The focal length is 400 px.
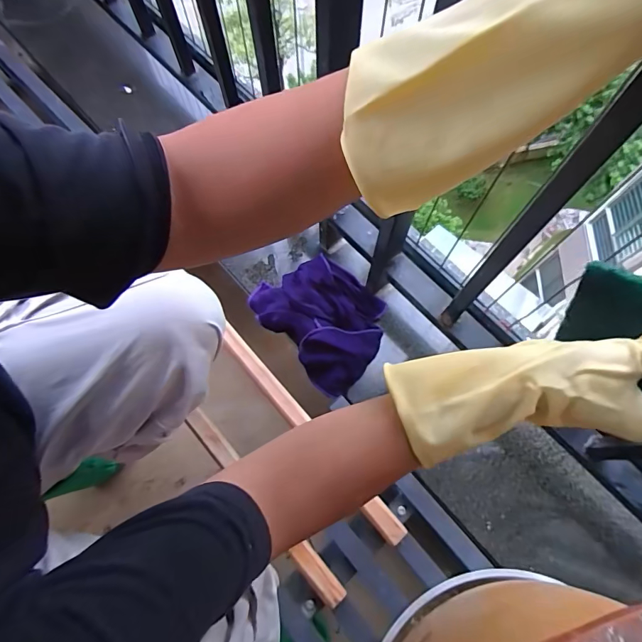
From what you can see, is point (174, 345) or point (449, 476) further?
point (449, 476)

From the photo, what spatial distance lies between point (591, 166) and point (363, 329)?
412mm

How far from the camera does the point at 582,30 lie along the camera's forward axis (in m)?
0.162

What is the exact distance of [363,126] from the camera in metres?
0.208

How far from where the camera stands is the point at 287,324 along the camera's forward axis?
2.121 ft

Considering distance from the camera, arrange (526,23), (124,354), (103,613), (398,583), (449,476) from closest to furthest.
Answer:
(526,23), (103,613), (124,354), (398,583), (449,476)

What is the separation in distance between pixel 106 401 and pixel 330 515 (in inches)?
10.09

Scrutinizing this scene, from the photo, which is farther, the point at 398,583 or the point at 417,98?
the point at 398,583

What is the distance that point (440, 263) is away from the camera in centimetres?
67.6

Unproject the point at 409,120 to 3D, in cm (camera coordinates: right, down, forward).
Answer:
(4.3, -9.8, 19.7)

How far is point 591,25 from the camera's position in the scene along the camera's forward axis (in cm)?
16.1

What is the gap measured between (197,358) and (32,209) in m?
0.244

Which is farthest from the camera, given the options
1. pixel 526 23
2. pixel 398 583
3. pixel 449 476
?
pixel 449 476

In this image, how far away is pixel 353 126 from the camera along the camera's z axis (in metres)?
0.211

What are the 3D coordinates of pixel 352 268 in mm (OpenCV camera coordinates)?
(56, -92, 714)

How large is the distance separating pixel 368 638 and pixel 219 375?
0.496 meters

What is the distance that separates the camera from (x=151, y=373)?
42.1 cm

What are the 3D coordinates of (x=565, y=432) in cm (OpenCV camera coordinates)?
(31.5, 14.3, 52.2)

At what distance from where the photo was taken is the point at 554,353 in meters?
0.299

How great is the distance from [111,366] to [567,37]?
0.429 meters

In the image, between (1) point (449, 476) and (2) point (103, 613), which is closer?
(2) point (103, 613)

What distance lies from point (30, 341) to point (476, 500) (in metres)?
0.598

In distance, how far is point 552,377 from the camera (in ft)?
0.961
